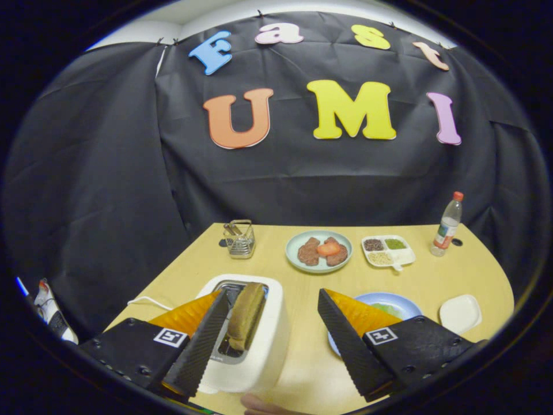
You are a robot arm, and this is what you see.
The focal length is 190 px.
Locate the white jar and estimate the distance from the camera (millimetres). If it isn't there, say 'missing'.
missing
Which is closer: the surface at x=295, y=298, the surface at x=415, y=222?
the surface at x=295, y=298
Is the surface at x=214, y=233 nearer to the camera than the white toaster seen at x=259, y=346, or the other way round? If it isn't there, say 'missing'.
the white toaster seen at x=259, y=346
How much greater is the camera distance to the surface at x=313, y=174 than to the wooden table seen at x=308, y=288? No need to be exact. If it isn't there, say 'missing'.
345 mm
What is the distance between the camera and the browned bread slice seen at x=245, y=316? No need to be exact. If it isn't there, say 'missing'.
151 mm
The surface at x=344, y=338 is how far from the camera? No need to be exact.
75 mm
